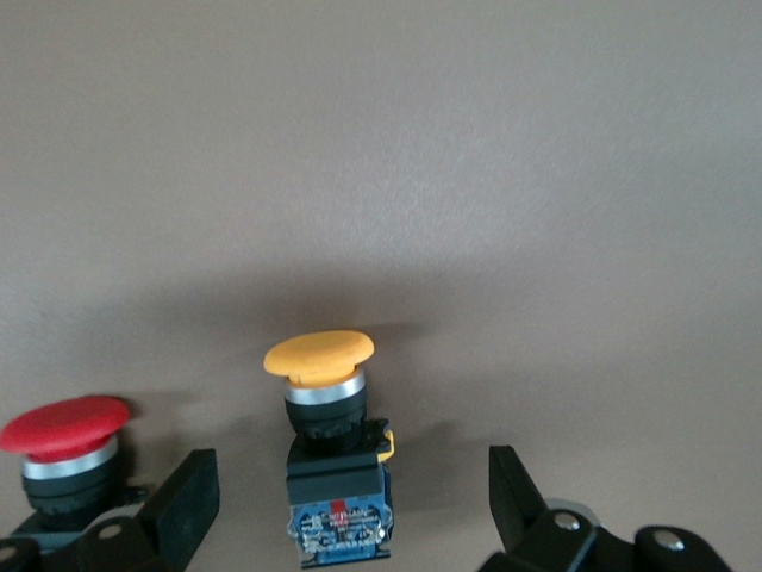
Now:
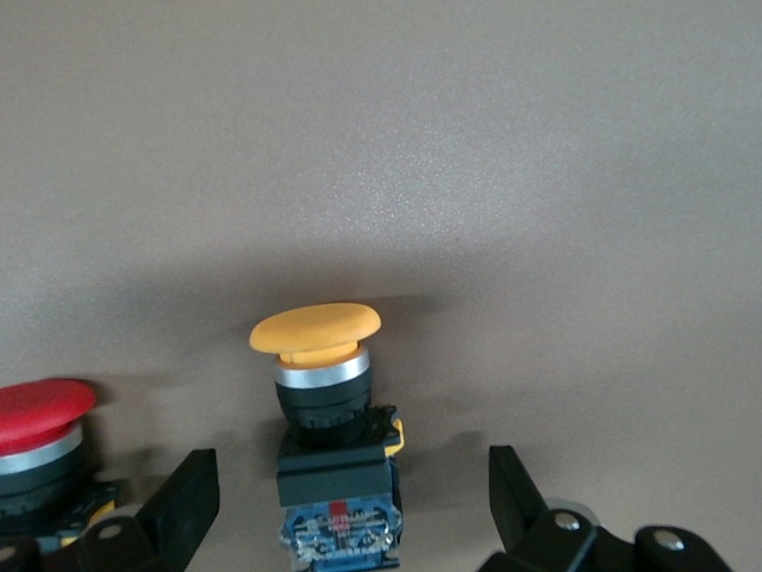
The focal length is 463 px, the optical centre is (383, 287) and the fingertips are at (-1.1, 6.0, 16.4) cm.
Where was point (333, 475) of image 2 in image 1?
[334, 478]
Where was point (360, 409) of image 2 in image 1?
[356, 422]
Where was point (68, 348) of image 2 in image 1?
[104, 369]
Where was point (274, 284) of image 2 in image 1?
[284, 309]
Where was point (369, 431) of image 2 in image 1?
[364, 441]
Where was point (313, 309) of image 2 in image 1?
[317, 336]
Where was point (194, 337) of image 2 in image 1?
[214, 359]
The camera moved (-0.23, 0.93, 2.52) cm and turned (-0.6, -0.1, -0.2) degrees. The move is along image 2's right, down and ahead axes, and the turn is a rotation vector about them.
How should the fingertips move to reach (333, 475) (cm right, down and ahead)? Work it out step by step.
Same point in image 1: (334, 478)
Lens distortion: small
Without the rotation = (334, 478) rotated by (0.6, 0.1, 0.2) degrees = (334, 472)
Disparity in y = 472 - 475 = -3 px, too small to triangulate
Depth by eye ≈ 13.8 cm
Right of the camera = (x - centre x) * depth / focal length = (333 - 383) * 13.8 / 463 = -1.5 cm
Down from the camera = (y - centre y) * depth / focal length = (475 - 287) * 13.8 / 463 = 5.6 cm
Offset = (right, down, depth) - fingertips = (-1.5, 5.6, 13.8) - (-1.1, 6.0, 16.4) = (-0.4, -0.4, -2.6) cm
Between the fingers? maybe
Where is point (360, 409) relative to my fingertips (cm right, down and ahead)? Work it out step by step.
Same point in image 1: (356, 422)
Lens distortion: small
Without the rotation = (356, 422) rotated by (0.6, 0.1, 0.2) degrees = (356, 417)
Disparity in y = 417 - 409 = 8 px, too small to triangulate
Depth by eye ≈ 14.5 cm
Right of the camera = (x - centre x) * depth / focal length = (360 - 383) * 14.5 / 463 = -0.7 cm
Down from the camera = (y - centre y) * depth / focal length = (409 - 287) * 14.5 / 463 = 3.8 cm
Offset = (right, down, depth) - fingertips = (-0.7, 3.8, 14.5) - (-1.1, 6.0, 16.4) = (0.4, -2.2, -1.9) cm
Between the fingers? no
